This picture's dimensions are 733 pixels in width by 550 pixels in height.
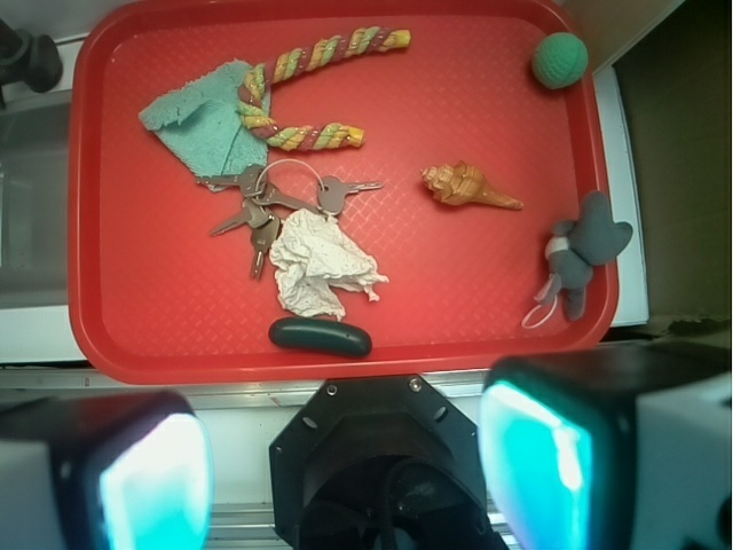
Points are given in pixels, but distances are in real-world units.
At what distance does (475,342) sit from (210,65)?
30.7 centimetres

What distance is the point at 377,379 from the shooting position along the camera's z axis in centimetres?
27.2

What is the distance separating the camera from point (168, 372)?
0.27 m

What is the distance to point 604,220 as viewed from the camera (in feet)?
0.86

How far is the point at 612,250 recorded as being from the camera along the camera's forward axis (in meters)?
0.26

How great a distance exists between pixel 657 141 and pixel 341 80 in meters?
0.26

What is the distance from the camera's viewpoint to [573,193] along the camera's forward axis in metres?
0.30

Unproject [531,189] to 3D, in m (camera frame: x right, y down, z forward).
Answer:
(0.147, -0.073, 0.297)

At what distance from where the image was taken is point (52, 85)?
298 millimetres

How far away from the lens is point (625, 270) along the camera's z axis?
29.8 cm

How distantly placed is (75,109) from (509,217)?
0.36m

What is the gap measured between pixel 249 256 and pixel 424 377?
0.531 ft

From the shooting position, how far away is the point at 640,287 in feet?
0.98

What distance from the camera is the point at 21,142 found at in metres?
0.30

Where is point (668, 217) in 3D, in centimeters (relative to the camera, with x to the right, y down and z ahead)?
(24.9, -4.9, 27.4)

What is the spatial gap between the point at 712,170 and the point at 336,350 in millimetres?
290

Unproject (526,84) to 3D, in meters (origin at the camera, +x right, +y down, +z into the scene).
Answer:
(0.147, -0.162, 0.302)

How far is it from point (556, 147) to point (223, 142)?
0.875 ft
